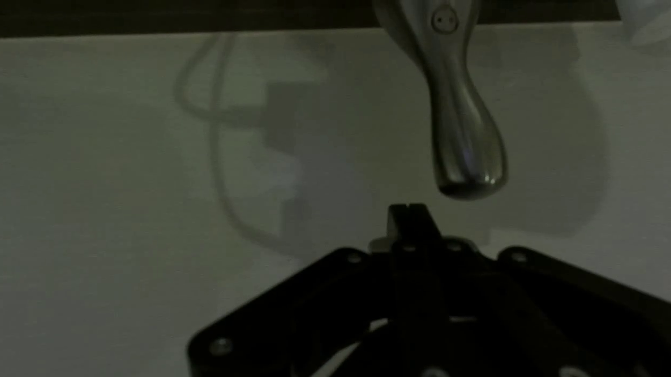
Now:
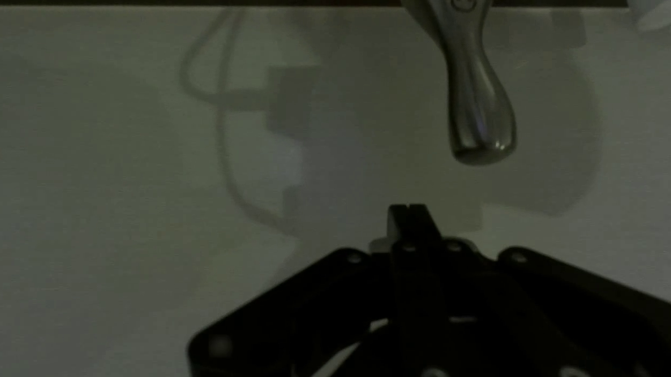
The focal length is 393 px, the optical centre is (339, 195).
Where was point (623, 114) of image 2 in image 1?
[624, 130]
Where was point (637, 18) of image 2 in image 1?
[632, 33]
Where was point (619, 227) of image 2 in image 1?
[627, 250]
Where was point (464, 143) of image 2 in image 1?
[450, 177]
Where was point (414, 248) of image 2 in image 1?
on the gripper
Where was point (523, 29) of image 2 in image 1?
[515, 46]
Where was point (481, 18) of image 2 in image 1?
[466, 40]
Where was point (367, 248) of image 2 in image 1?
on the gripper
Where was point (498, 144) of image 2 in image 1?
[488, 178]
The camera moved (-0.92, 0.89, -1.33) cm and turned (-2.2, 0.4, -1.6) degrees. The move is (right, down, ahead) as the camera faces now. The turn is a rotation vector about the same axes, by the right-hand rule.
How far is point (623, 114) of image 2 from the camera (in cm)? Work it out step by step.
Same point in image 1: (624, 130)
Lens distortion: small
Without the rotation = (624, 130) rotated by (2.2, -0.4, 1.6) degrees = (624, 123)
Parallax in y = 123 - 114 = 9 px, too small to triangulate
Estimated depth ~ 29.4 cm
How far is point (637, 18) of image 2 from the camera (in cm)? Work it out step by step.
Same point in image 1: (632, 33)
Lens distortion: small
Without the rotation = (632, 33) rotated by (2.2, -0.4, 1.6) degrees = (637, 24)
Parallax in y = 24 - 18 = 6 px, too small to triangulate
Estimated depth ~ 21.1 cm
